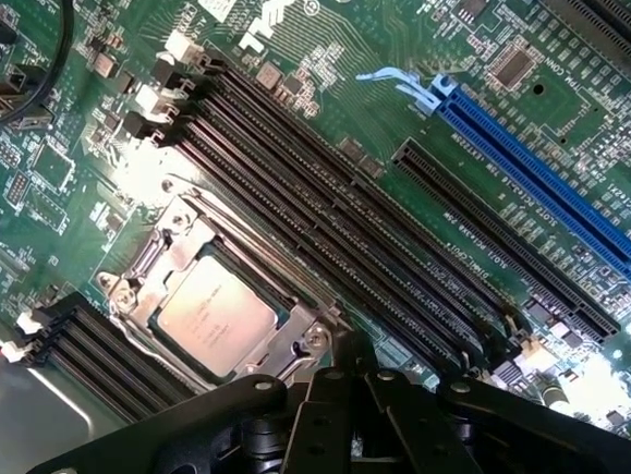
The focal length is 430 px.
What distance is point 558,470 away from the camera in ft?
0.273

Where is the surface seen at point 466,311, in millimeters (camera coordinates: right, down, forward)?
(52, 26, 149)

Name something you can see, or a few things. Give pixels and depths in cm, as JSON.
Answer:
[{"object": "cpu", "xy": [214, 311], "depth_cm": 16.8}]

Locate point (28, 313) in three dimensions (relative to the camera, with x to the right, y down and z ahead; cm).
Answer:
(-12.2, 3.3, 18.1)

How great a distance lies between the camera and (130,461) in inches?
3.03

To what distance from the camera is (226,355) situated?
174 millimetres

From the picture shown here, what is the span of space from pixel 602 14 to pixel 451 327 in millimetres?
103

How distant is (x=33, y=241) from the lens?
0.623ft

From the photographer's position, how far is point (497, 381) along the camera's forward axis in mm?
143

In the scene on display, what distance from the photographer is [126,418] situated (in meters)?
0.204

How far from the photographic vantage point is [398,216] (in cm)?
14.3

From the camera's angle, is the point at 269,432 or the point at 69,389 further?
the point at 69,389

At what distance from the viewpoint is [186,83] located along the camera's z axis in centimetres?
13.5

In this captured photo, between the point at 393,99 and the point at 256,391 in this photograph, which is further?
the point at 393,99

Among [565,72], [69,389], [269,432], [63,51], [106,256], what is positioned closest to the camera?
[269,432]

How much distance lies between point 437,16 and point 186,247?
117 millimetres

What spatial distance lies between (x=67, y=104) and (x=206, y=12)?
0.069m

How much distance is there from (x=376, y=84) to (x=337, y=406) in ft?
0.322
